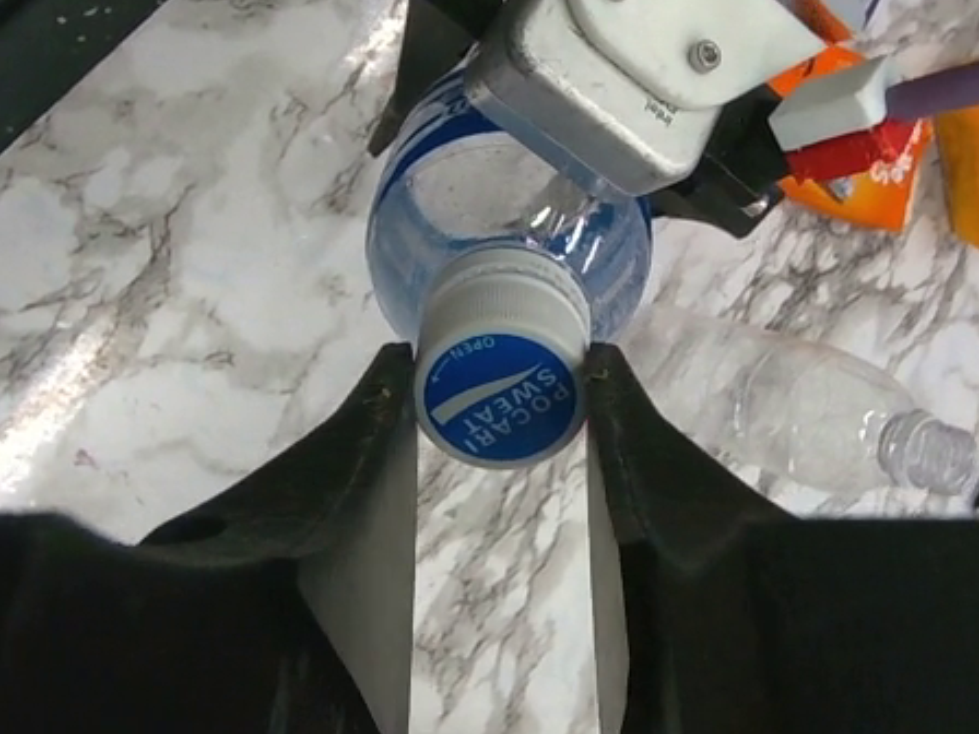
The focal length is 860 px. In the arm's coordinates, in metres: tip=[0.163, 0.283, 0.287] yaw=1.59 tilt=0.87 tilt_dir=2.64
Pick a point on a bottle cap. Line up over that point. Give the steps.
Bottle cap: at (505, 320)
Going straight down, the gripper lands at: (508, 366)
Offset right in the image ≈ -0.008 m
Offset up in the image ≈ 0.012 m
Image right, in the arm's axes = (cos(yaw), sin(yaw)) = (cos(1.59), sin(1.59)) = (-0.019, 1.000)
Image up, in the arm's axes = (-sin(yaw), cos(yaw)) = (-1.000, -0.019)
Move = offset right * image right + offset up * image up = -0.008 * (-0.019, 1.000) + 0.012 * (-1.000, -0.019) = (-0.012, -0.008) m
New position = tip + move = (0.163, 0.283) + (-0.012, -0.008) = (0.151, 0.275) m
Distance to move = sqrt((-0.012)^2 + (-0.008)^2) = 0.014 m
Lined up before moving (within 0.02 m)? 0.014 < 0.02, so yes
